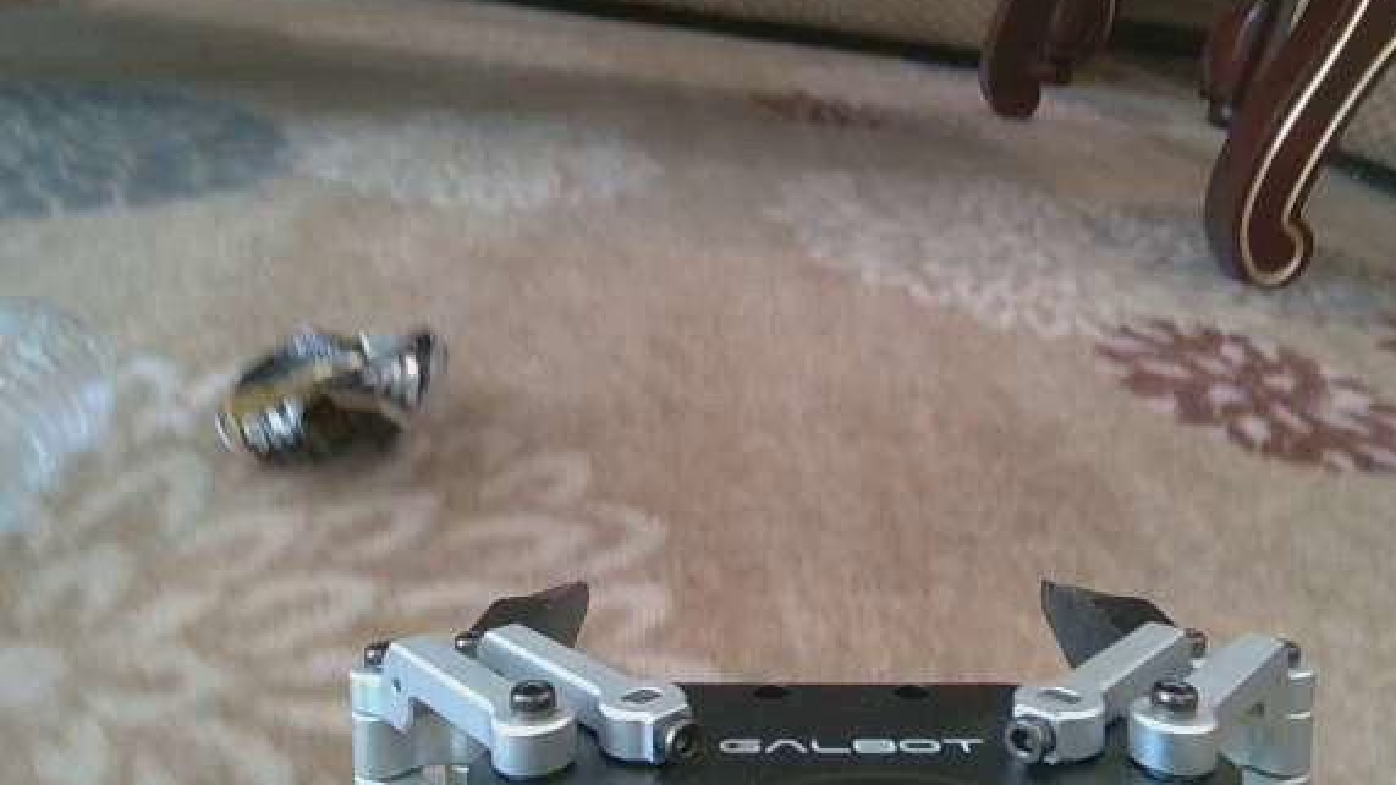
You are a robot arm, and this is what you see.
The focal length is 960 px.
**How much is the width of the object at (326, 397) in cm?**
8.6

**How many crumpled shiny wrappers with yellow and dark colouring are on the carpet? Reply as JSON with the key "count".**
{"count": 1}

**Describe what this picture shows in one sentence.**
A robot gripper is held over a beige floral carpet with a crumpled, shiny object lying on it and some dark, curved furniture legs at the upper right.

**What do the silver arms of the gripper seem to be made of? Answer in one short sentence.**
They seem to be made of metal.

